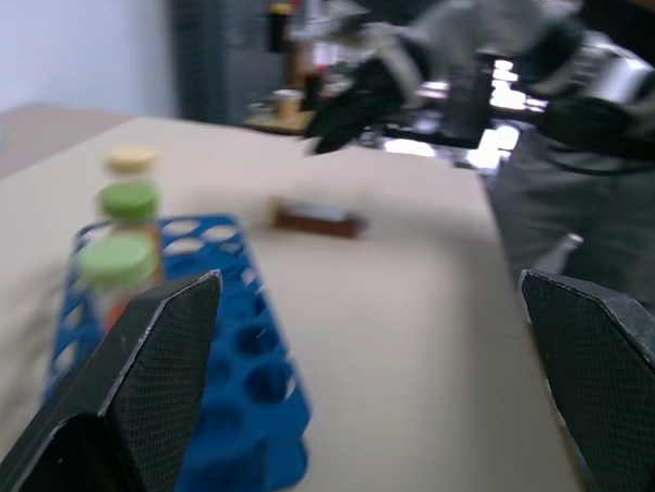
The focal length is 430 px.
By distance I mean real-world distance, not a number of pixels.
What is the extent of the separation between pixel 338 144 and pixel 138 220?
0.251m

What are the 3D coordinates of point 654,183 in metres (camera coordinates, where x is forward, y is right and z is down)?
(0.817, 0.635, -0.121)

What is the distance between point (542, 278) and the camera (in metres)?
0.092

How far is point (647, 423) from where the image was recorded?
0.062 metres

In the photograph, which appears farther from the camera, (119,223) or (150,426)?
(119,223)

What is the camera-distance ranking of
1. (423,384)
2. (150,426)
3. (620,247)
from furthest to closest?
(620,247)
(423,384)
(150,426)

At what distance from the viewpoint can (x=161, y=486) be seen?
67mm

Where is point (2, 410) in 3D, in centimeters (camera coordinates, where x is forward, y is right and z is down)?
(24.9, -19.1, 9.7)

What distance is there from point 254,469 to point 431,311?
19.9 centimetres

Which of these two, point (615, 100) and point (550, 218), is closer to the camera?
point (615, 100)

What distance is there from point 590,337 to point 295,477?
0.643 ft

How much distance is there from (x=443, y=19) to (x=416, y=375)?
1.053 feet

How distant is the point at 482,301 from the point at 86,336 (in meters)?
0.310

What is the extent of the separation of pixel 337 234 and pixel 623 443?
0.393 meters

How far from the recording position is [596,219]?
0.894 m

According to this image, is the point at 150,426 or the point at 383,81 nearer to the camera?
the point at 150,426

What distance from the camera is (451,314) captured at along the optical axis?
0.361m

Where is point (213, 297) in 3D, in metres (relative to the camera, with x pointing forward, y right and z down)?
(0.095, -0.025, 0.011)

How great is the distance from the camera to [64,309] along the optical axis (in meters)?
0.263

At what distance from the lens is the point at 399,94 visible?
41.0 centimetres

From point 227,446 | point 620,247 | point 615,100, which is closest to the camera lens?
point 227,446

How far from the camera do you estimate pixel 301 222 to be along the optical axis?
0.450 m

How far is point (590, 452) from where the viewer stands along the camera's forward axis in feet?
0.244
